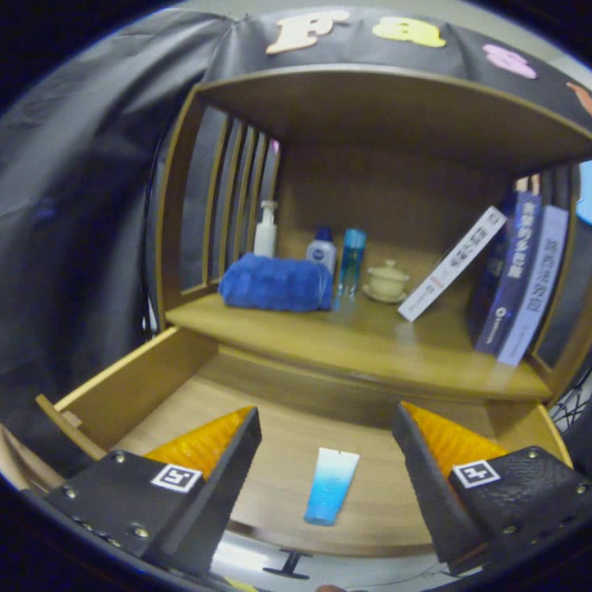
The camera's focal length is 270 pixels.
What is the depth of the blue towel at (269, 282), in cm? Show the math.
True size ≈ 16.0 cm
Opposite edges: (222, 278), (331, 288)
Apparent size = √((331 - 222)² + (288 - 278)²) = 109 px
Depth = focal length · true size / apparent size = 270 · 16.0 / 109 = 39.6 cm
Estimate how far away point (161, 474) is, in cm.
6.0
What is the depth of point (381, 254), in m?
0.556
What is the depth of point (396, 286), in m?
0.469
